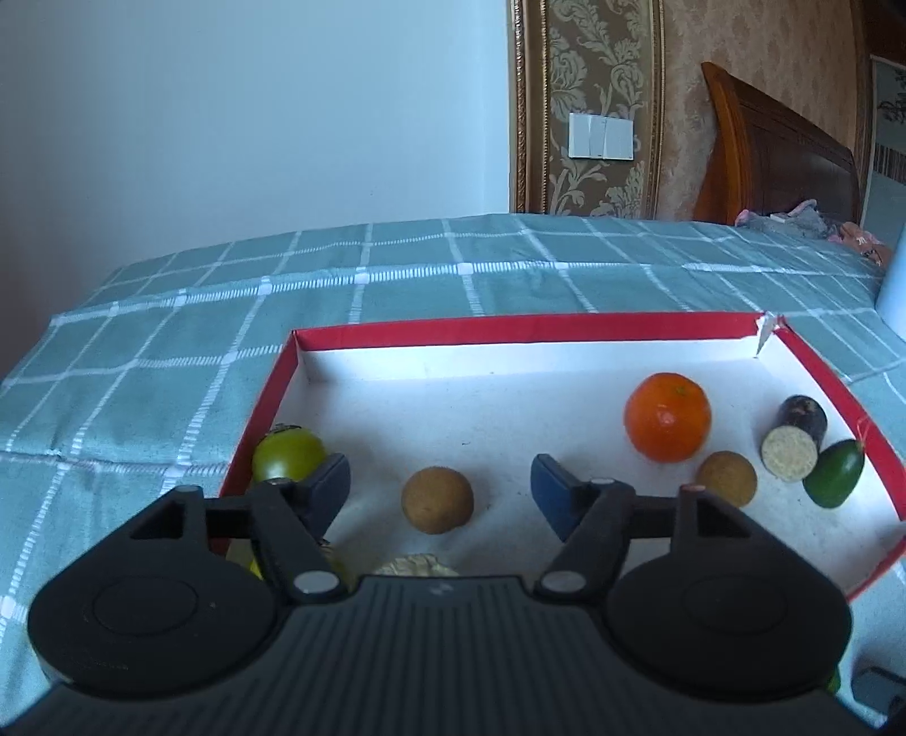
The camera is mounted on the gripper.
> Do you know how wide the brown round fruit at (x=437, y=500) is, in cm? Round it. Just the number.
3
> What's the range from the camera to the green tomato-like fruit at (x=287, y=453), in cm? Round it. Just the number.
15
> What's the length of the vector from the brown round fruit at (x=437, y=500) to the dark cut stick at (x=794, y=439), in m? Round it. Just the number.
0.17
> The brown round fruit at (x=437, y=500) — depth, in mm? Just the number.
144
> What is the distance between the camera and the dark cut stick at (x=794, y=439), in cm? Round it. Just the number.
15
